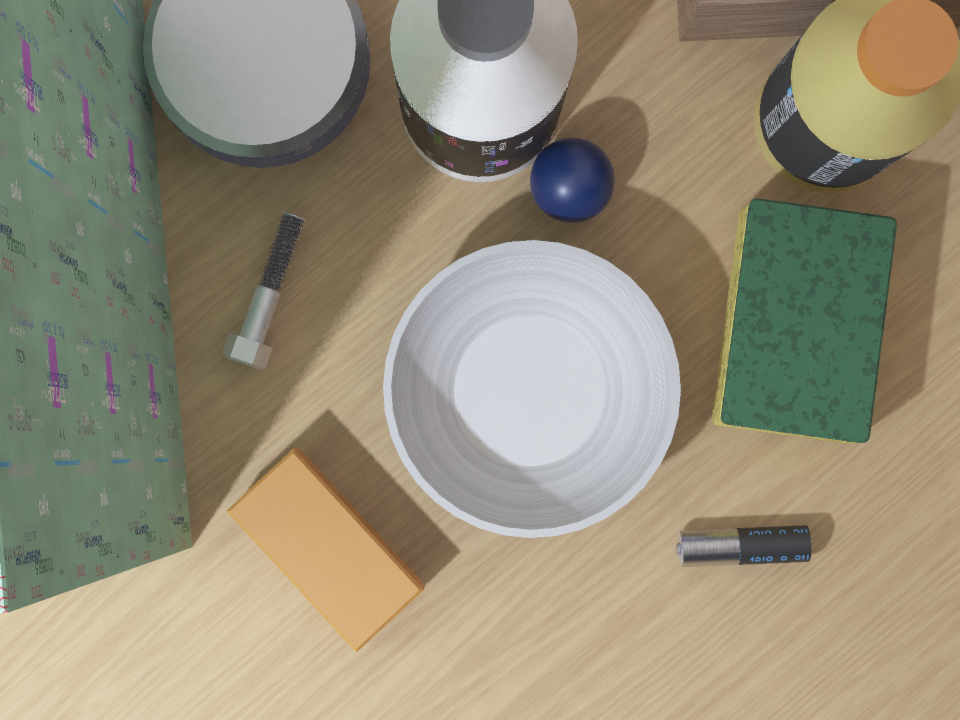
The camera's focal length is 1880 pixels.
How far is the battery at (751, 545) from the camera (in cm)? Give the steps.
True span ~ 5.2 cm
Opposite edges: (676, 549), (811, 543)
Apparent span = sqrt((811 - 676)**2 + (549 - 543)**2) = 135 px
Distance = focal length * true span / apparent span = 1880 * 5.2 / 135 = 72.4 cm
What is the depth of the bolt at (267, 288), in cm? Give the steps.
True span ~ 6.1 cm
Opposite edges: (243, 363), (292, 214)
Apparent span = sqrt((292 - 243)**2 + (363 - 214)**2) = 157 px
Distance = focal length * true span / apparent span = 1880 * 6.1 / 157 = 73.0 cm
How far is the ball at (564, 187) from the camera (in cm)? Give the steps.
True span ~ 3.2 cm
Opposite edges: (542, 210), (602, 150)
Apparent span = sqrt((602 - 542)**2 + (210 - 150)**2) = 85 px
Distance = focal length * true span / apparent span = 1880 * 3.2 / 85 = 70.8 cm
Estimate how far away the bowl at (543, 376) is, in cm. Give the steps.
True span ~ 11.1 cm
Opposite edges: (427, 493), (636, 284)
Apparent span = sqrt((636 - 427)**2 + (493 - 284)**2) = 296 px
Distance = focal length * true span / apparent span = 1880 * 11.1 / 296 = 70.5 cm
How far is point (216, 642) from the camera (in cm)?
73.4
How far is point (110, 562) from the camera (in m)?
0.56
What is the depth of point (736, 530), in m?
0.73
